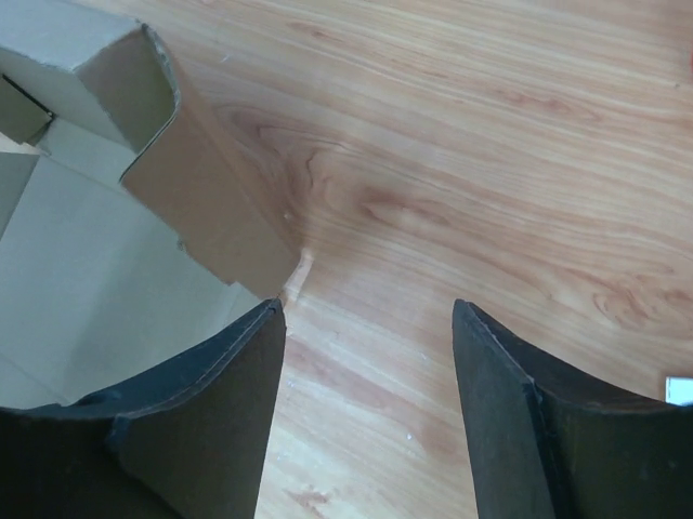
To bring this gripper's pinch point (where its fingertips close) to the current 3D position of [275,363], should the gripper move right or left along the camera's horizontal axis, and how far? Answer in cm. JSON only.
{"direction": "left", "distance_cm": 2.1}

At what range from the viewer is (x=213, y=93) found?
0.30m

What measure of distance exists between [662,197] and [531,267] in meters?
0.07

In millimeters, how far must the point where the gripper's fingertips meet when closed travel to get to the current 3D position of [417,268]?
100

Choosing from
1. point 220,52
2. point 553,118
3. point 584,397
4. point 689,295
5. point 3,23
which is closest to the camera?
point 584,397

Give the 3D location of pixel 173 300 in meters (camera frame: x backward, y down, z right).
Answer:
(-0.284, 0.024, -0.104)

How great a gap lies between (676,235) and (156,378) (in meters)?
0.23

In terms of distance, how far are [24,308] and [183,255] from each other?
12.6 centimetres

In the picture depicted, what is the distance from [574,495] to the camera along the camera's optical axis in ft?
0.20

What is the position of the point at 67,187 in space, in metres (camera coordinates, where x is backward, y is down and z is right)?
(-0.322, -0.049, -0.189)

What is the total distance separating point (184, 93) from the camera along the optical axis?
0.448 ft

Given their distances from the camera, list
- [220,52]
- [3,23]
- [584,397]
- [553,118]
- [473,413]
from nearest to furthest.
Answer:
[584,397] → [473,413] → [3,23] → [553,118] → [220,52]

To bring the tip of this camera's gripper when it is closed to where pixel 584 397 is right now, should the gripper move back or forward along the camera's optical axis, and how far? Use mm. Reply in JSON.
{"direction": "back", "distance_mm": 79}

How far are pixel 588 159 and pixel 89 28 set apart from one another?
214 mm

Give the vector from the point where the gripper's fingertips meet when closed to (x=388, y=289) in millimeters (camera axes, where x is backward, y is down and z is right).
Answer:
(-96, -1, 21)

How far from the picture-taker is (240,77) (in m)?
0.29

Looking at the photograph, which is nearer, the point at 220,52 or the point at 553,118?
the point at 553,118

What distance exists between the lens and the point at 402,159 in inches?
9.95

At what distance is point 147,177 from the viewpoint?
0.13 m

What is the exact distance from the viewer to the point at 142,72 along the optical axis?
143 mm

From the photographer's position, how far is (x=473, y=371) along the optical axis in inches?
4.44

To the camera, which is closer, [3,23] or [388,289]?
[3,23]

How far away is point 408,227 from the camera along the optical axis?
24.6 centimetres

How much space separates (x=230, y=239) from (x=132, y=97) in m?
0.06

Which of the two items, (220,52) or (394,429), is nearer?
(394,429)

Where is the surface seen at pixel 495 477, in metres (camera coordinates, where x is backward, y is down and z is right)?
(-0.095, 0.045, 0.031)

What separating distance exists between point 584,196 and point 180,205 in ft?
0.60
